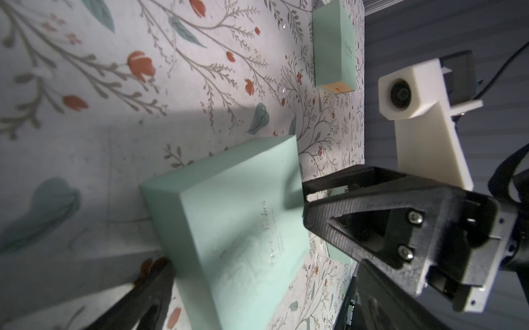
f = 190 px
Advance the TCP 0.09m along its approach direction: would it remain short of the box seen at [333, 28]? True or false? True.
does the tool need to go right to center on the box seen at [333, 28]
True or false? True.
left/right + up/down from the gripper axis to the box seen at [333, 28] Right by 0.088m; up by 0.127m.
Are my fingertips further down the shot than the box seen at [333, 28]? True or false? True.
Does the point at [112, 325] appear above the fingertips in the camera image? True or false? False.
